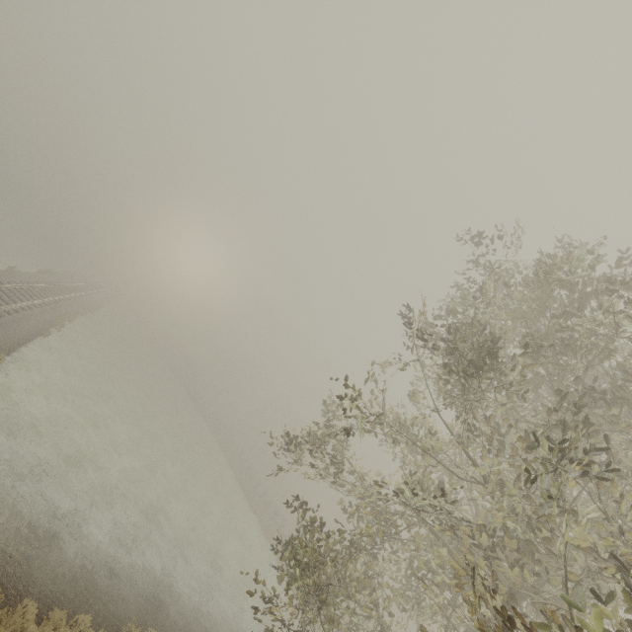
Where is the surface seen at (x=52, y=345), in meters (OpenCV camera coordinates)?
(-20.64, 2.28, 24.78)

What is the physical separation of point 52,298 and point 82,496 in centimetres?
2227

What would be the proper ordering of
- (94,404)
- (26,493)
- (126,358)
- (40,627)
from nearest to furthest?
(40,627) → (26,493) → (94,404) → (126,358)

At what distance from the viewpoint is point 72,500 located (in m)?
13.0

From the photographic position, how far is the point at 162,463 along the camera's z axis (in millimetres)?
24562

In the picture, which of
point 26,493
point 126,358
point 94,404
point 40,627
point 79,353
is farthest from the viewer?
point 126,358

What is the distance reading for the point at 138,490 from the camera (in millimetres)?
18250

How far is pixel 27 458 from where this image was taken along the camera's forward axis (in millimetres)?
12703

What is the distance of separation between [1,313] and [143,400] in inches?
729

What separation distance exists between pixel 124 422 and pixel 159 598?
15.6m

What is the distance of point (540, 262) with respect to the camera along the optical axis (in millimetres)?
6906

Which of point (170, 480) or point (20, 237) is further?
point (20, 237)

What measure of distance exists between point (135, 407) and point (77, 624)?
23.9 m

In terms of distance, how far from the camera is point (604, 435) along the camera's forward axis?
453cm

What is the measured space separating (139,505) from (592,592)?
19700 mm

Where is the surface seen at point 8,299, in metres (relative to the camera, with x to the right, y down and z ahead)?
(-20.11, -1.07, 20.66)

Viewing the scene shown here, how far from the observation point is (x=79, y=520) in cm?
1234

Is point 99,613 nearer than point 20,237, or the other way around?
point 99,613

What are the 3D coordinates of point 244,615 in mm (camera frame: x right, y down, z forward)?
(-3859, 16153, 17031)

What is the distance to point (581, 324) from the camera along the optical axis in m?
6.17

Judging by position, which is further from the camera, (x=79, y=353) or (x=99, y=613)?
(x=79, y=353)
